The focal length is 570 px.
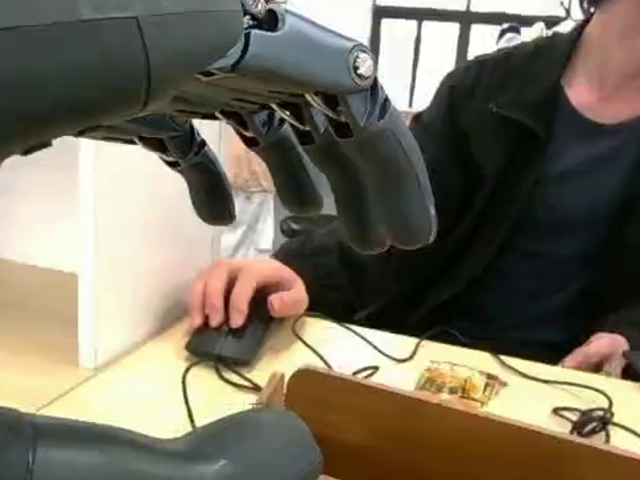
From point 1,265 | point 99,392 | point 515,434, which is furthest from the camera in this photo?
point 1,265

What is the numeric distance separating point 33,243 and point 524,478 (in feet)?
2.10

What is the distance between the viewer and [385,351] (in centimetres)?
53.2

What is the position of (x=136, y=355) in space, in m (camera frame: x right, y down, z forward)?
(-0.151, 0.095, 0.471)

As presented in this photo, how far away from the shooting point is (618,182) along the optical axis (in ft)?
2.21

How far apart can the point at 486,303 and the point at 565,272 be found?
0.356 ft

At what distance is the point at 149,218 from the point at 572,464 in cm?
39.3

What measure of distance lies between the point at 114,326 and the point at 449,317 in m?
0.47

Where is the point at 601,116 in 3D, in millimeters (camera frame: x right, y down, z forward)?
(339, -149, 668)

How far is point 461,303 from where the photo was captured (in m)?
0.76

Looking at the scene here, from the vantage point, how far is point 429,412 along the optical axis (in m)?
0.17

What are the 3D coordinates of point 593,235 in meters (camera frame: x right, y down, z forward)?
(0.341, -0.006, 0.697)

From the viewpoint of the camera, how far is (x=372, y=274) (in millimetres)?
726

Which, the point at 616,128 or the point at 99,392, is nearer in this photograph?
the point at 99,392

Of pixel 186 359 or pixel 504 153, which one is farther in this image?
pixel 504 153

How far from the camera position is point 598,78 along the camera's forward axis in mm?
652

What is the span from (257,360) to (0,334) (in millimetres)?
220

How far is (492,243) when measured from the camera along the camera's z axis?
71.7 centimetres

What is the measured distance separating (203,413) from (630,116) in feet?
1.93

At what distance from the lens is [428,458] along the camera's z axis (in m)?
0.18

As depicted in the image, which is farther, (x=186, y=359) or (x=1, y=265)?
(x=1, y=265)

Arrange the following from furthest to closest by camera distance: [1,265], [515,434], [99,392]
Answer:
[1,265], [99,392], [515,434]

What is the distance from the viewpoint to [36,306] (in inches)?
21.69
